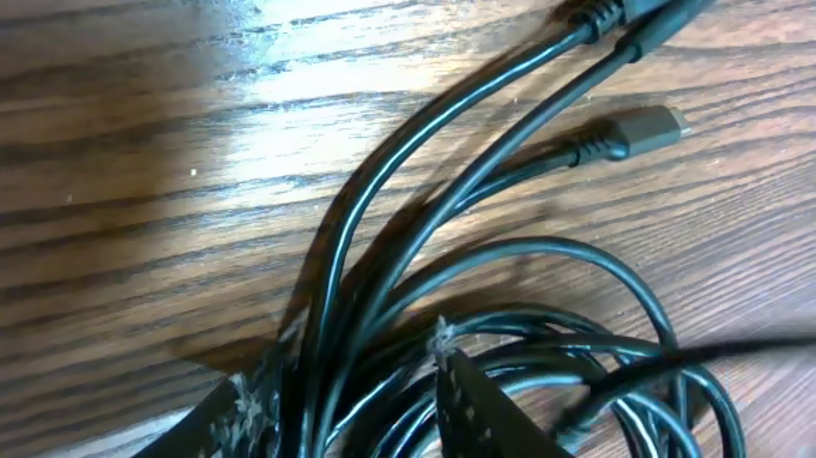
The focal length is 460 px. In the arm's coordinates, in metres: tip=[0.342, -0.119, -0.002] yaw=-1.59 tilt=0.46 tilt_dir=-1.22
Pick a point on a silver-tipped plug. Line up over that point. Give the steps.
Silver-tipped plug: pixel (644, 130)
Spot straight below the gripper: (354, 356)
Offset right in the picture ≈ 0.079 m
Offset up in the picture ≈ 0.046 m
Picture right, in the arm's axes = (cos(yaw), sin(yaw)) = (cos(-1.59), sin(-1.59)) = (-0.019, -1.000)
Picture up, in the arm's axes = (-sin(yaw), cos(yaw)) = (1.000, -0.019)
Move = offset right × picture right + offset up × picture up = 0.079 × (-0.019, -1.000) + 0.046 × (1.000, -0.019) = (0.044, -0.080) m
New position = tip + move = (0.342, -0.119) + (0.044, -0.080) = (0.386, -0.199) m
Distance to move = √(0.044² + (-0.080)²) = 0.091 m
Lined up to begin with (within 0.02 m)? 0.091 ≥ 0.02, so no
